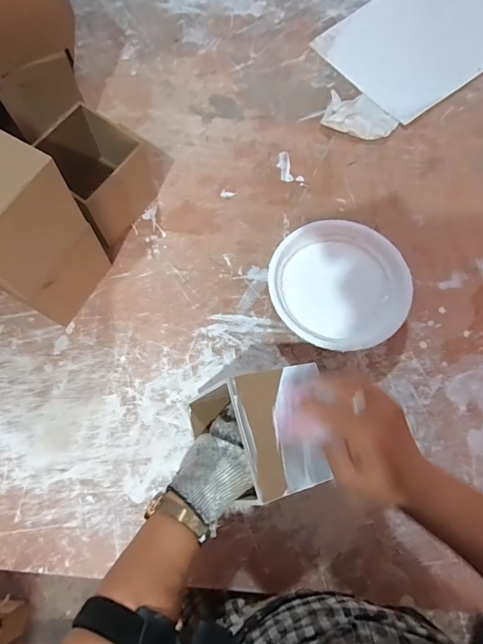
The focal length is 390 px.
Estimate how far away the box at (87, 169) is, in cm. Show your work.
Edge pixels: (66, 113), (138, 218)
Real size ≈ 17.4 cm
Apparent size = √((138 − 66)² + (218 − 113)²) = 127 px
Distance = focal length × real size / apparent size = 390 × 17.4 / 127 = 53.4 cm
